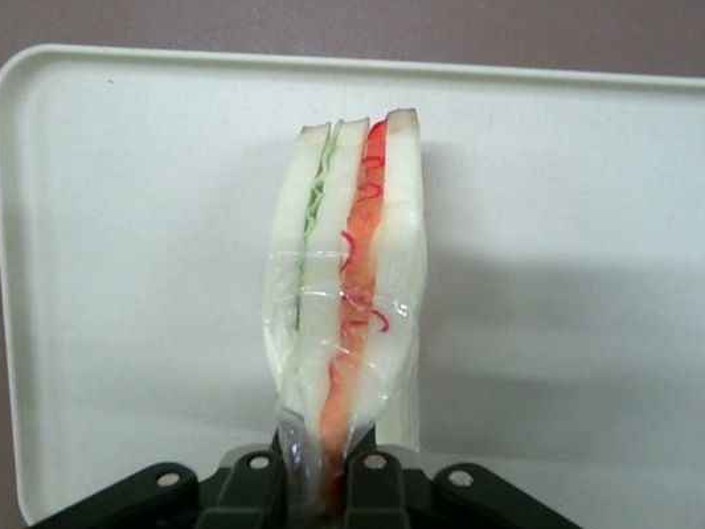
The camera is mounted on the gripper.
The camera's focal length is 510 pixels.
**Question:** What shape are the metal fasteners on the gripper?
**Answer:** Small and round

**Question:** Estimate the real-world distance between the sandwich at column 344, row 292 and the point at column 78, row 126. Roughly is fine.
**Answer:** Around 187 mm

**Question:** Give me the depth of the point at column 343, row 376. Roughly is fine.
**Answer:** Around 134 mm

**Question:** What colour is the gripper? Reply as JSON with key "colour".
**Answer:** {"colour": "black"}

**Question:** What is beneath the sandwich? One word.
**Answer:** Tray

